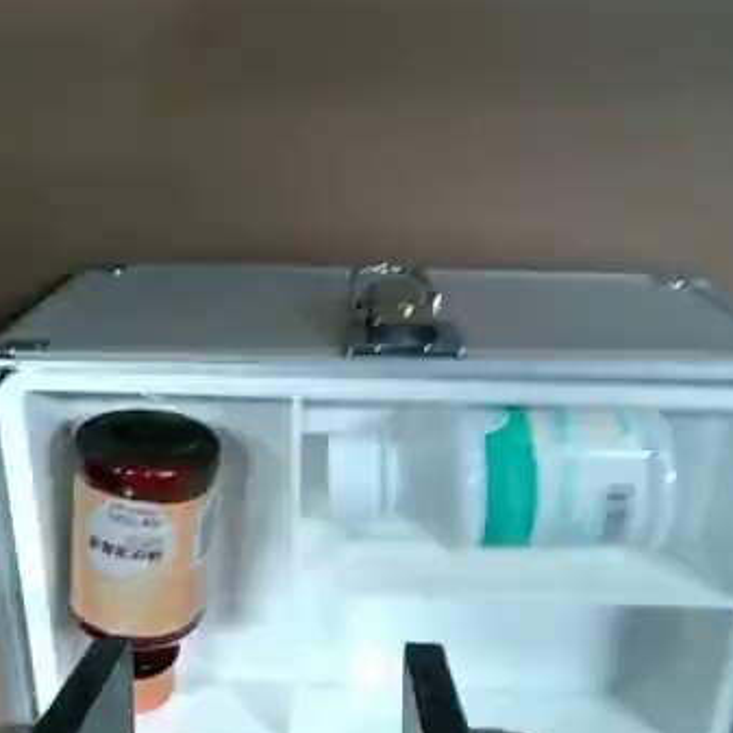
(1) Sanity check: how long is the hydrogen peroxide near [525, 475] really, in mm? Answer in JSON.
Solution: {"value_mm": 98}
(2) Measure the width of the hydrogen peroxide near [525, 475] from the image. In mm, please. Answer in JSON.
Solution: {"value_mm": 40}
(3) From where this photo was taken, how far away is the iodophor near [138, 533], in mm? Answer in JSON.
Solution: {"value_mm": 244}
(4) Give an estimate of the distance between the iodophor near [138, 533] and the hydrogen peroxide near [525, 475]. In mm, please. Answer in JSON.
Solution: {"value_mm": 112}
